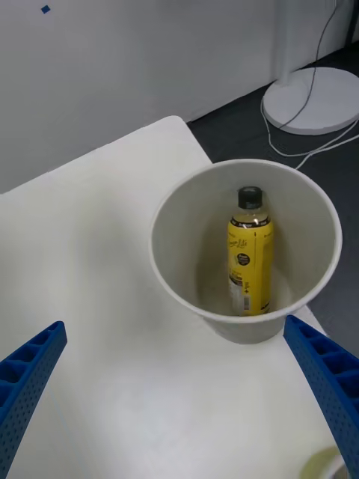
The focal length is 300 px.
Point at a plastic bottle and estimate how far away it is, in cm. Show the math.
Pixel: (250, 263)
Endpoints: (227, 251), (273, 251)
Span in pixels = 273 − 227 = 46 px
Physical span ≈ 6.2 cm
Depth = focal length × physical span ÷ span in pixels = 300 × 6.2 ÷ 46 = 40.4 cm
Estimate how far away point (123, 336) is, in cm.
53.2
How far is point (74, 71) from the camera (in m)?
1.385
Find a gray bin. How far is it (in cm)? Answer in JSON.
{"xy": [176, 247], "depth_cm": 40.7}
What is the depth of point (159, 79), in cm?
158.8
